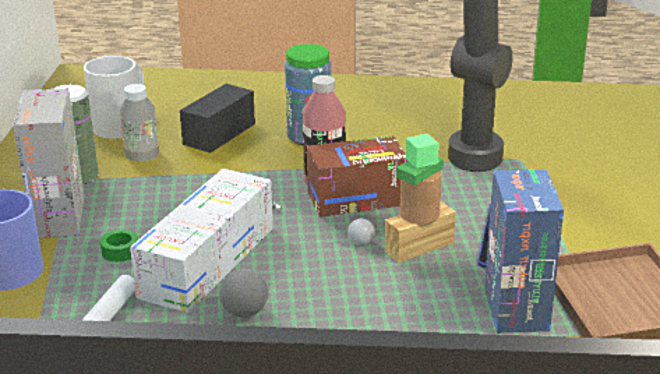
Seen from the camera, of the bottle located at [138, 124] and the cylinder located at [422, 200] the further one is the bottle.
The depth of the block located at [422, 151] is 1.33m.
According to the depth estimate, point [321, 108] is 1.50m from the camera.
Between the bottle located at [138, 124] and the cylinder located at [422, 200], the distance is 0.47m.
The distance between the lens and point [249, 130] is 1.72m.
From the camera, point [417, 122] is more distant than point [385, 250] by 0.33m.
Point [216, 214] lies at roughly 1.36m from the camera.
